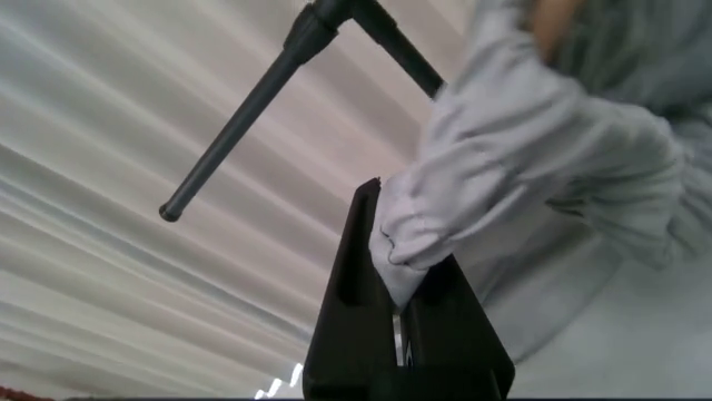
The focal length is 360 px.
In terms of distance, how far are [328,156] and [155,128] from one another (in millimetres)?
569

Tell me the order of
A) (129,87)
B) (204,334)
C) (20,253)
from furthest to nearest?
(204,334) > (20,253) > (129,87)

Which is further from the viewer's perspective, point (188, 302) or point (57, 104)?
point (188, 302)

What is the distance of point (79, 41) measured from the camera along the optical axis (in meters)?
1.002

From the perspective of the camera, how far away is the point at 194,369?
2049 mm

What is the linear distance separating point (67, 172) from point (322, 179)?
90.0cm

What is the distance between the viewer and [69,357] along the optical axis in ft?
6.454

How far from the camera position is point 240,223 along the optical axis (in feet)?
4.607

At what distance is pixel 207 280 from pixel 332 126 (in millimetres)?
935

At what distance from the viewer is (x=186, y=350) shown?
1.933m

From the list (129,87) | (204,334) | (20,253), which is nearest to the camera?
(129,87)

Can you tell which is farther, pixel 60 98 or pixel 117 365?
pixel 117 365

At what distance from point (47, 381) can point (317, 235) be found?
2022 mm

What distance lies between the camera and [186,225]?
1405 mm

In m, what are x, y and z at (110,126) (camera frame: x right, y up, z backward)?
(-0.780, 0.240, -1.160)

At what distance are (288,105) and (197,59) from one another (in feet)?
0.928

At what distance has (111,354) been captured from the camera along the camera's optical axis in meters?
1.955

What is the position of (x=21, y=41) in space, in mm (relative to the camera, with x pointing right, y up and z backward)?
(-926, 446, -1007)

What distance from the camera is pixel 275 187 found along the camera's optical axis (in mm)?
1297

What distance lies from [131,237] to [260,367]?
3.464 ft

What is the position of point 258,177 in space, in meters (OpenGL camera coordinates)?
(-0.328, 0.082, -1.279)

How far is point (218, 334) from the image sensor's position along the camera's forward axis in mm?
1847

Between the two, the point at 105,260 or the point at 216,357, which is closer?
the point at 105,260
